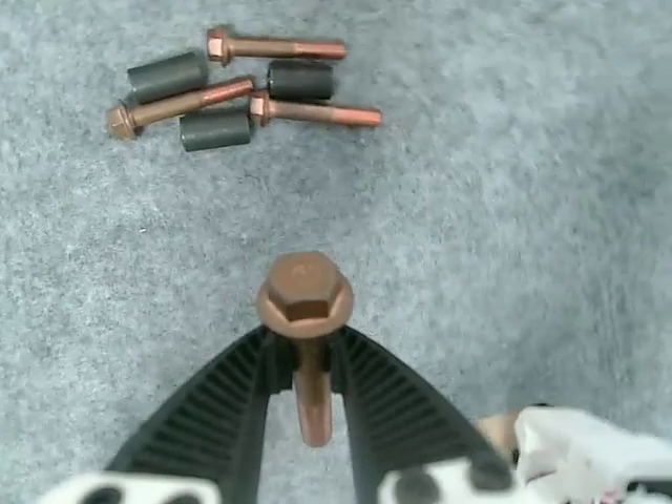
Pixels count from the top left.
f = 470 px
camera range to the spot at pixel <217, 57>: 245 millimeters
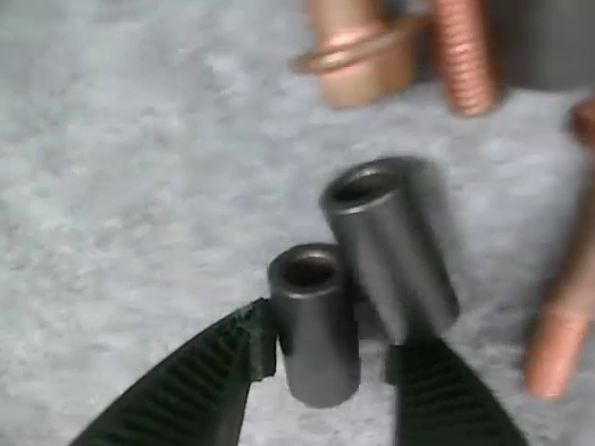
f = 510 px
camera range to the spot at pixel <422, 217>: 99 millimeters
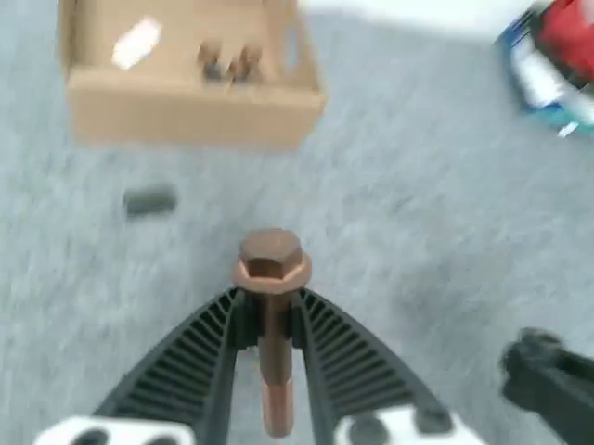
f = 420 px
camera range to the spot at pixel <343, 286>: 360 millimeters
